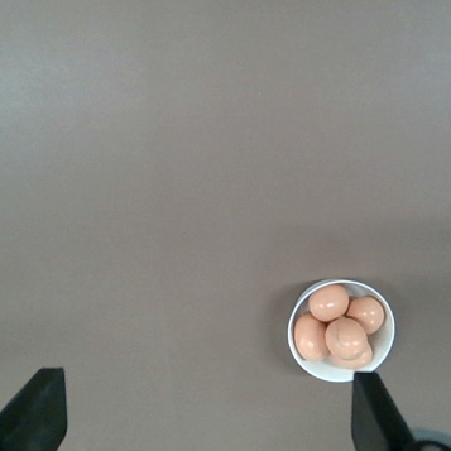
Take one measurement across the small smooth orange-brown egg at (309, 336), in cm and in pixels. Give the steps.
Actual size ≈ 5.1 cm
Edge pixels: (307, 313), (313, 361)
Apparent size = √((313 − 307)² + (361 − 313)²) = 48 px
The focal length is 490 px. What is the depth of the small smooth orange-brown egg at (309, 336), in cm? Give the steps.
Depth = focal length × actual size / apparent size = 490 × 5.1 / 48 = 52.1 cm
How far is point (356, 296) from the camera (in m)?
0.555
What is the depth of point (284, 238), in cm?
56.5
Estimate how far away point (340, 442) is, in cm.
60.0
